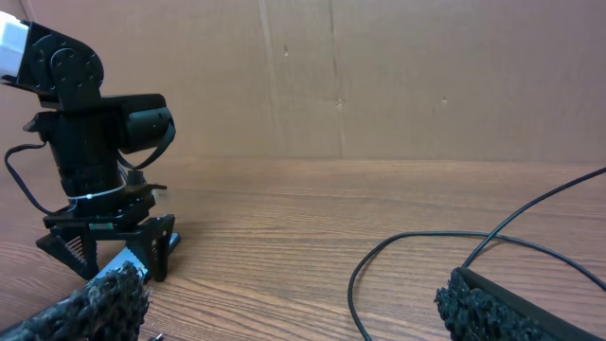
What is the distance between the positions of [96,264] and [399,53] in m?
0.550

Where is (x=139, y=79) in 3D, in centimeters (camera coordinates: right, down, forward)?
(-39.6, -22.2, 75.3)

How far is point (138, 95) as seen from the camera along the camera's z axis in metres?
0.355

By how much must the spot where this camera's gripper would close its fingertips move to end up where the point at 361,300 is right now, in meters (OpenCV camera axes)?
(0.063, 0.101, 0.222)

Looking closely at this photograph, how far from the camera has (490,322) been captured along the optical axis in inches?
2.95

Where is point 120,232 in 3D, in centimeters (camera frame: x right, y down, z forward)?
(-19.8, 7.0, 33.7)

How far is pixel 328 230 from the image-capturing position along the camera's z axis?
0.433 m

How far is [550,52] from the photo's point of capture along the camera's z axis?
45.8 centimetres

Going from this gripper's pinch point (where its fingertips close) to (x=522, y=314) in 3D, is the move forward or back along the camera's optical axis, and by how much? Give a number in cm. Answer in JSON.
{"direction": "back", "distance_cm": 2.9}

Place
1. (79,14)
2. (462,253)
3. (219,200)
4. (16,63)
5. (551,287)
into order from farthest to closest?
(79,14) > (219,200) > (462,253) > (551,287) > (16,63)

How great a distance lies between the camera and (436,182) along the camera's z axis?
1.675 ft

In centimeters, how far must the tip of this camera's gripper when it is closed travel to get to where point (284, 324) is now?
24.2

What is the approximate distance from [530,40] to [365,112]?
0.273m

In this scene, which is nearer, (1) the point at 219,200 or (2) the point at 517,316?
(2) the point at 517,316

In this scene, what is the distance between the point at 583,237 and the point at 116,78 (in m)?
0.955

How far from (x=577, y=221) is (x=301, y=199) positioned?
370 mm

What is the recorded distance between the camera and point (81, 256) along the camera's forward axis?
355 millimetres

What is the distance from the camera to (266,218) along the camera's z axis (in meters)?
0.483

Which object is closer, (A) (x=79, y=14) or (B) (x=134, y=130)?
(B) (x=134, y=130)

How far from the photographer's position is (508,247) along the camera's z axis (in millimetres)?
353

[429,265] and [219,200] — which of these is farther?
[219,200]

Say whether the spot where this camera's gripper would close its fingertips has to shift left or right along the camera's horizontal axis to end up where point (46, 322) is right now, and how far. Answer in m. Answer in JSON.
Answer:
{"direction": "left", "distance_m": 0.049}

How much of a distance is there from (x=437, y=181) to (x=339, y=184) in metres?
0.164

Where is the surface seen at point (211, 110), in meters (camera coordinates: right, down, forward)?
(-0.207, -0.137, 0.716)

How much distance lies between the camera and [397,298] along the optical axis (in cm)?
31.3

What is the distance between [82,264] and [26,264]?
190mm

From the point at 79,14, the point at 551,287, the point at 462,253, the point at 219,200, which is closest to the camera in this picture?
the point at 551,287
